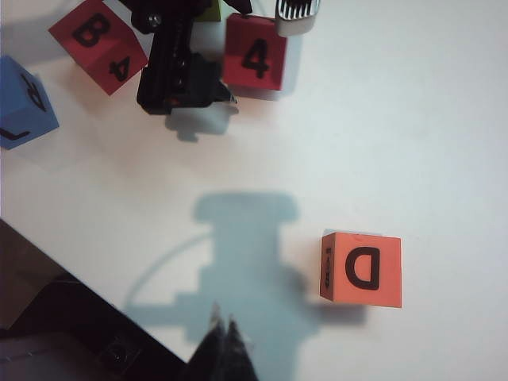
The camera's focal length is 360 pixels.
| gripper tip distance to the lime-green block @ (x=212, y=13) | 33.3 centimeters |
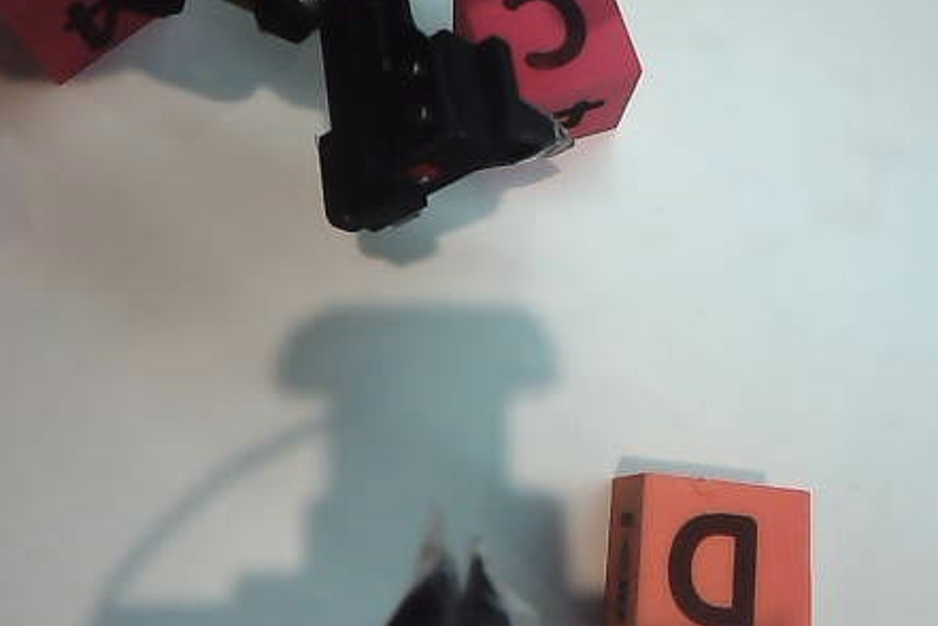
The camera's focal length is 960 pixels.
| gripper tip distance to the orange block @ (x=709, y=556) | 20.0 centimeters |
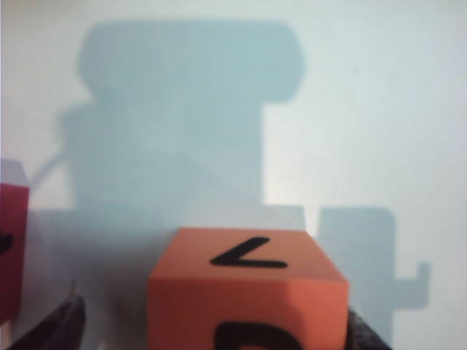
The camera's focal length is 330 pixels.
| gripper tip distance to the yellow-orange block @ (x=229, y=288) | 1.8 centimeters |
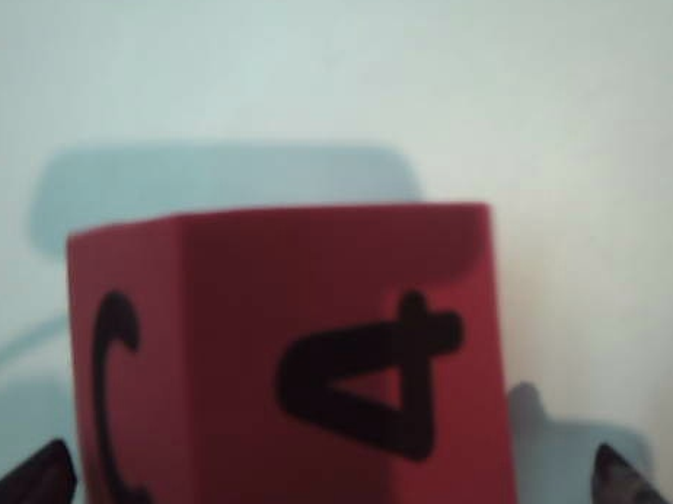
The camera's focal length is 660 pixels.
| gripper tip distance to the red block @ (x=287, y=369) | 2.4 centimeters |
